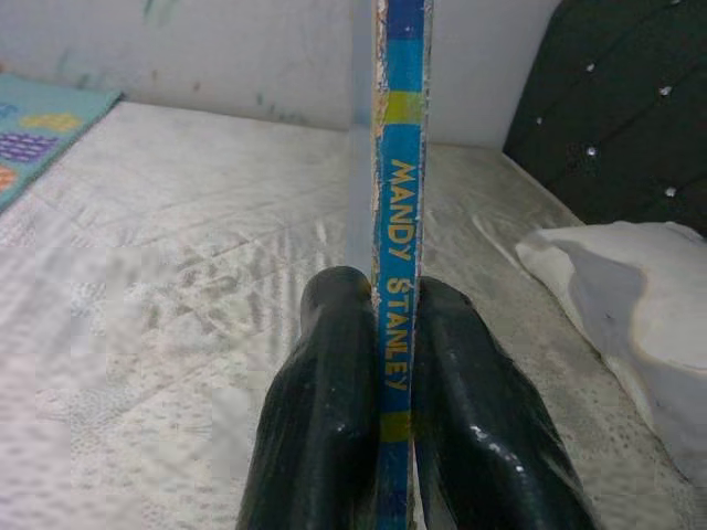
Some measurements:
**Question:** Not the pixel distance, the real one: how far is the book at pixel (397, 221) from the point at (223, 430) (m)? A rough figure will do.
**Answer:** 0.49 meters

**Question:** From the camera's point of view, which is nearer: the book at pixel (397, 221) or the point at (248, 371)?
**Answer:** the book at pixel (397, 221)

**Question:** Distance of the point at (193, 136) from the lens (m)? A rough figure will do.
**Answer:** 1.20 meters

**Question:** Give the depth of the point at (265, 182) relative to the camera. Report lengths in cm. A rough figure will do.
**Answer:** 104 centimeters

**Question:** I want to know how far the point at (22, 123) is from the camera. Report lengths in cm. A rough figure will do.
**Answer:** 104 centimeters

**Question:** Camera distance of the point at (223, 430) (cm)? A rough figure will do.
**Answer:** 50 centimeters

